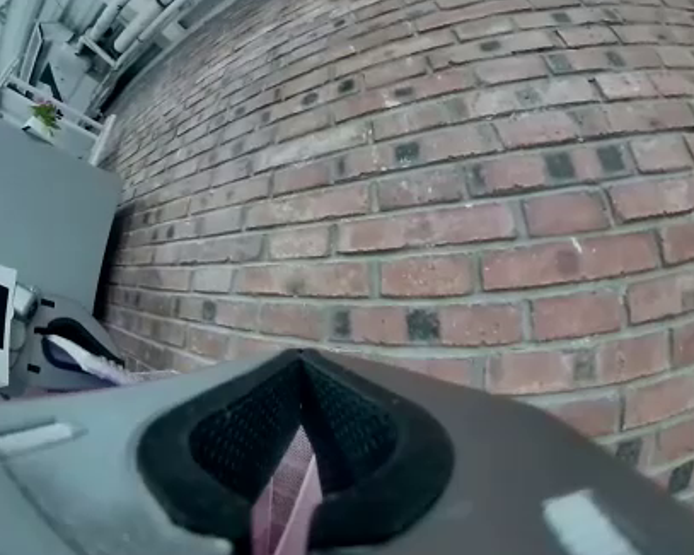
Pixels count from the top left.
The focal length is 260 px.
Of the spot at pixel (x=86, y=91) and the spot at pixel (x=508, y=274), which sits deeper in the scene?
Answer:
I'd go with the spot at pixel (x=86, y=91).
Need the farther of the spot at pixel (x=355, y=33) and the spot at pixel (x=498, y=46) from the camera.
Answer:
The spot at pixel (x=355, y=33), it's more distant.
Find which of the spot at pixel (x=449, y=229) and the spot at pixel (x=186, y=45) lies farther from the camera.
Answer:
The more distant is the spot at pixel (x=186, y=45).
